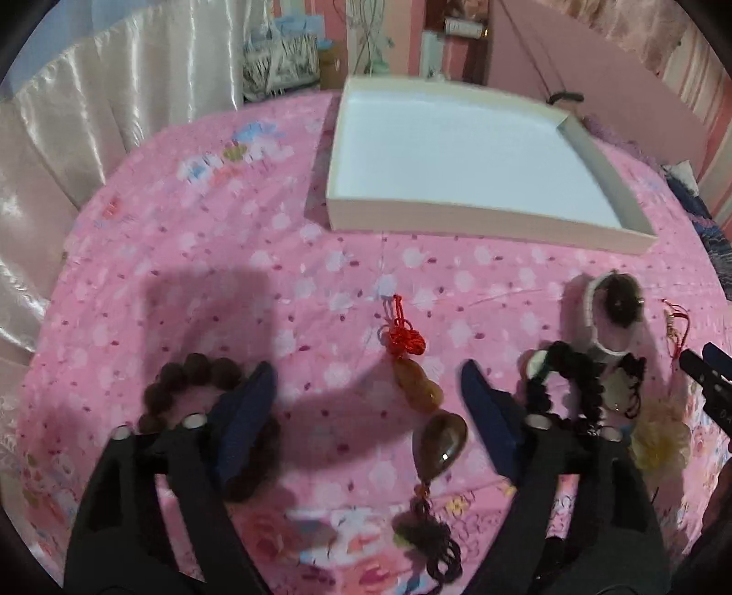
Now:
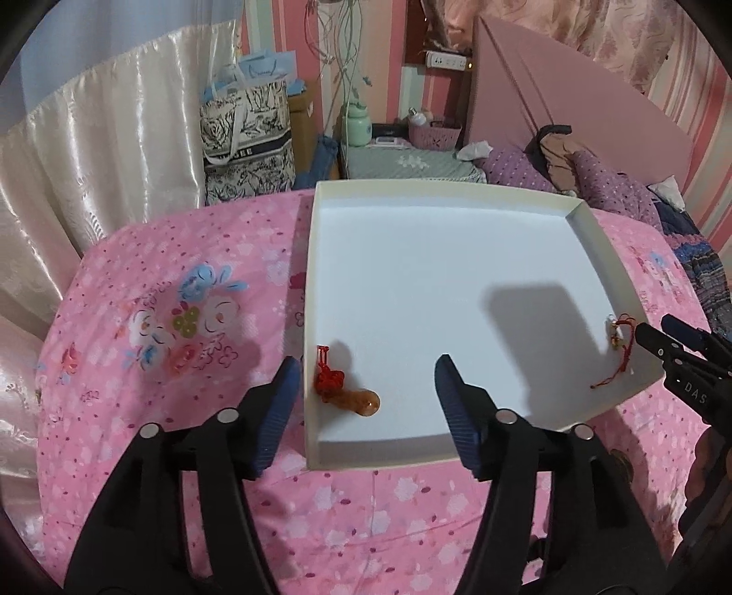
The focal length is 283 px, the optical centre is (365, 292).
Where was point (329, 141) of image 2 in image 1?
hidden
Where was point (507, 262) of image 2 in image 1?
[499, 138]
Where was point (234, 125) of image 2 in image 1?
[270, 68]
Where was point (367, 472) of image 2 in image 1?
[377, 238]
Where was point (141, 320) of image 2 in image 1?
[191, 161]
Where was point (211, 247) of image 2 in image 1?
[260, 115]
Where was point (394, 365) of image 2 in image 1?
[404, 174]
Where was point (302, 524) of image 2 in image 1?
[309, 286]
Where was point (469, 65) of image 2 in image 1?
[485, 33]
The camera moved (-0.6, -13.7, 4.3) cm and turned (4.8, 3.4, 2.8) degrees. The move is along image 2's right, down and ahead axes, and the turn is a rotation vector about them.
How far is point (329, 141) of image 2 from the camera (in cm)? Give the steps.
In image 1: hidden, so can't triangulate
Depth ~ 97.8 cm
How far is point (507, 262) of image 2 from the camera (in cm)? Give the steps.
In image 1: (499, 138)
Lens distortion: too large to triangulate
Depth ~ 25.1 cm
